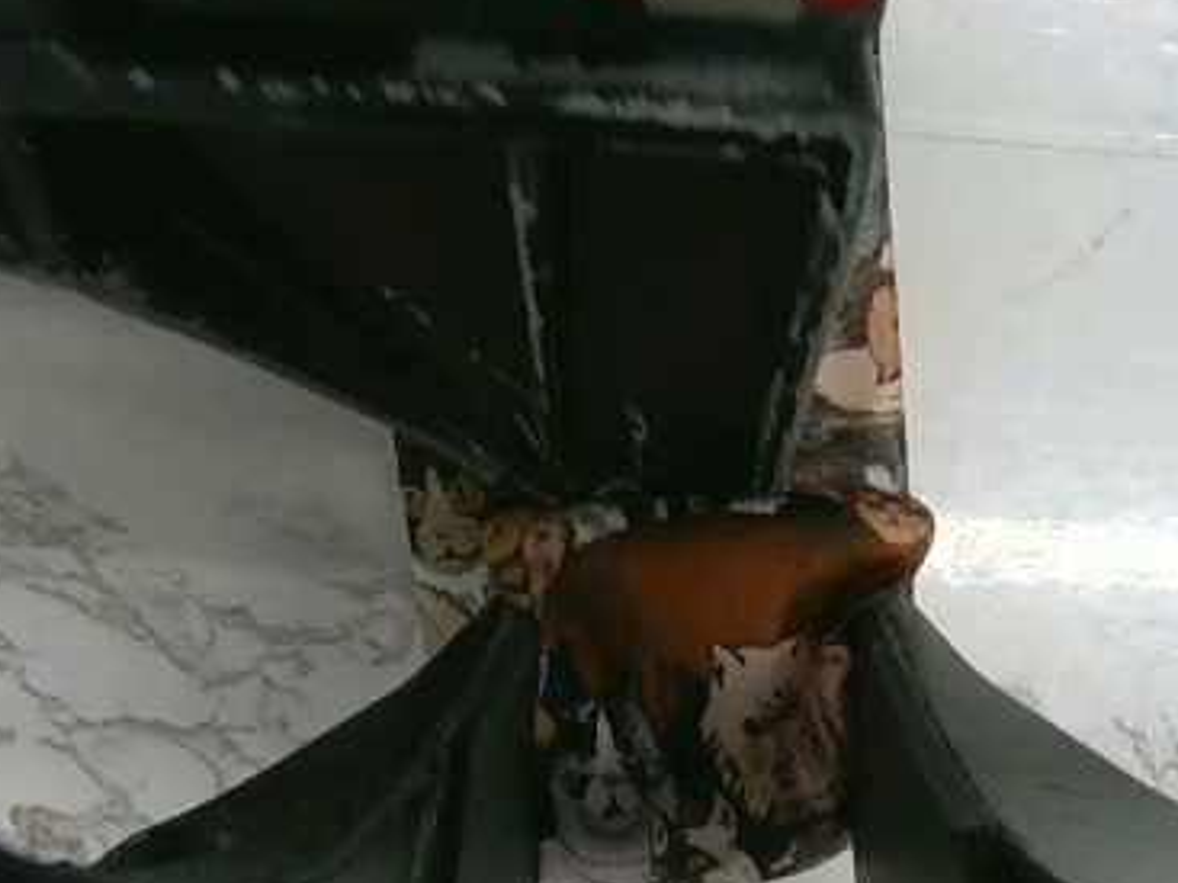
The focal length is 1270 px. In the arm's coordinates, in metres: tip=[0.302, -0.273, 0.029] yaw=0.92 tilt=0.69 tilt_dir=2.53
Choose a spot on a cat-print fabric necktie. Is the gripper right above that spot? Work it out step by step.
Cat-print fabric necktie: pixel (698, 656)
Where the gripper would land: (697, 603)
Gap right in the picture ≈ 0.001 m
Gap up in the picture ≈ 0.000 m
Picture right, in the arm's axes = (cos(yaw), sin(yaw)) = (cos(0.92), sin(0.92)) = (0.606, 0.796)
Picture up, in the arm's axes = (-sin(yaw), cos(yaw)) = (-0.796, 0.606)
Move = gap right × picture right + gap up × picture up = 0.001 × (0.606, 0.796) + 0.000 × (-0.796, 0.606) = (0.001, 0.001) m
Target = tip + move = (0.302, -0.273) + (0.001, 0.001) = (0.303, -0.272) m
Distance to move = √(0.001² + 0.001²) = 0.001 m
Lined up (within 0.02 m)? 0.001 < 0.02, so yes
